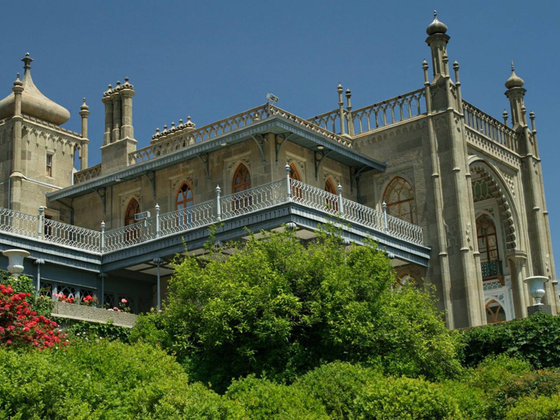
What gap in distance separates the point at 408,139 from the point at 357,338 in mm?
10839

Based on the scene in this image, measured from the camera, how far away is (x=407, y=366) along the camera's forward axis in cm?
1593

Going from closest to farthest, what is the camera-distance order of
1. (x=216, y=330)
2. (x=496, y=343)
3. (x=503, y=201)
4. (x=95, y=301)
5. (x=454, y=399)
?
(x=454, y=399) → (x=216, y=330) → (x=496, y=343) → (x=95, y=301) → (x=503, y=201)

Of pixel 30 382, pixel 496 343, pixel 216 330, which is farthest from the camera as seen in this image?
pixel 496 343

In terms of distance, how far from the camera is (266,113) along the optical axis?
22924 millimetres

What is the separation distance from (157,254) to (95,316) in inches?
198

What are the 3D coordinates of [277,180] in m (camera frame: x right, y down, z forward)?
(-0.06, -0.69, 21.46)

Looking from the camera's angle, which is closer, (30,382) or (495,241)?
(30,382)

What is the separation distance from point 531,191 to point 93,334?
16.2 m

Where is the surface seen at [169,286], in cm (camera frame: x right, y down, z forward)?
(-220, 152, 1822)

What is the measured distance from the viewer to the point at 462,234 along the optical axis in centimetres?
2388

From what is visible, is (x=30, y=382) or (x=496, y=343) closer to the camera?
(x=30, y=382)

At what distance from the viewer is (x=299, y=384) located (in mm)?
14222

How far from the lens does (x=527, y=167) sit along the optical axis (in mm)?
28799

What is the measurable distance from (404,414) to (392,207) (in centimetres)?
1346

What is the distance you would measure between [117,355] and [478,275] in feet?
41.3

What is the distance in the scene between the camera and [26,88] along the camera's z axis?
29484 millimetres

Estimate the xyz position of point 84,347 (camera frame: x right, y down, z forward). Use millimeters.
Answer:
(-3005, 2104, 13944)

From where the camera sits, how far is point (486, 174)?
27194 mm

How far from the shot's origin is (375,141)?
85.6ft

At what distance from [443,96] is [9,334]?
14830mm

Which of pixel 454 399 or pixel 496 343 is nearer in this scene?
pixel 454 399

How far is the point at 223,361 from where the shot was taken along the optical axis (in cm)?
1602
